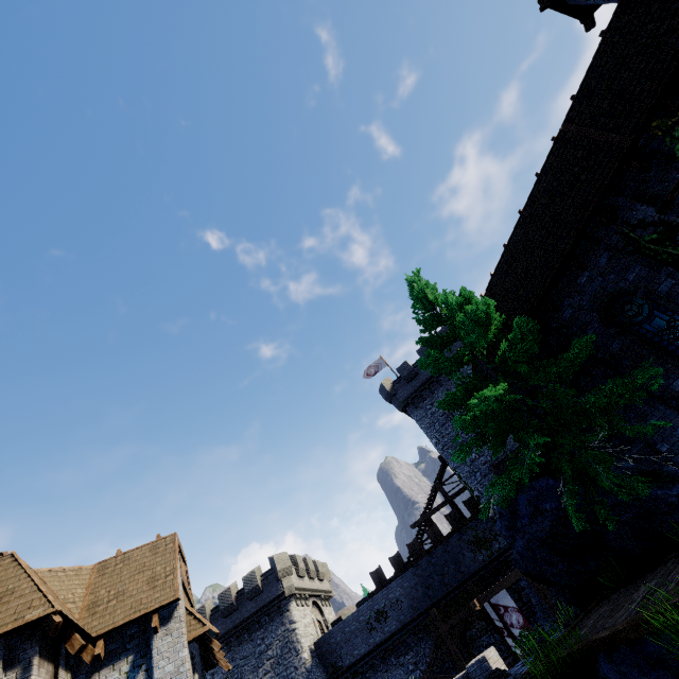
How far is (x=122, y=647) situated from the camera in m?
10.9

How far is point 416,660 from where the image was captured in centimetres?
2439

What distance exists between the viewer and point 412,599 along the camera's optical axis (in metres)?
25.8

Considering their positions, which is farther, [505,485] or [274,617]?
[274,617]

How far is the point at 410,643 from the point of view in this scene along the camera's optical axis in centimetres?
2503

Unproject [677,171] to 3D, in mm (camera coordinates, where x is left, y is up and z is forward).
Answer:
(-7500, 3732, 7535)

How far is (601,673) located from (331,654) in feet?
99.2

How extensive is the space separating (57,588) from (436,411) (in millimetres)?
25653

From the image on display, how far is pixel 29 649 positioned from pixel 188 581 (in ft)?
28.3

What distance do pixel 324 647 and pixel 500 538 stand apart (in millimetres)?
16462

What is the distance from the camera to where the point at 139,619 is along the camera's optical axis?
36.4ft

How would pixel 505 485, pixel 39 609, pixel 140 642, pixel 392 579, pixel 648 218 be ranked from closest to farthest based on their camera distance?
1. pixel 505 485
2. pixel 648 218
3. pixel 39 609
4. pixel 140 642
5. pixel 392 579

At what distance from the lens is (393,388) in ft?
106

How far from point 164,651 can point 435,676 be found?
18899 millimetres

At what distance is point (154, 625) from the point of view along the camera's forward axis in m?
10.9

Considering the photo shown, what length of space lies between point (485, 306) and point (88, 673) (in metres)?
16.1

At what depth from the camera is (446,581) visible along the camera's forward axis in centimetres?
2539

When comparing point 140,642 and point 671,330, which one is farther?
point 140,642

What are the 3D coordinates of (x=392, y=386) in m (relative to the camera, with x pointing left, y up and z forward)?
(-5.00, -4.50, 32.34)

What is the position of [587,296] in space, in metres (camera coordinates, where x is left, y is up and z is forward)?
(-7.01, 1.22, 9.60)

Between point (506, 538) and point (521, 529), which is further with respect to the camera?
point (506, 538)

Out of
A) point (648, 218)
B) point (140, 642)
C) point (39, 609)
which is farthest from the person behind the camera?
point (140, 642)

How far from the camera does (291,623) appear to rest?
90.0 ft
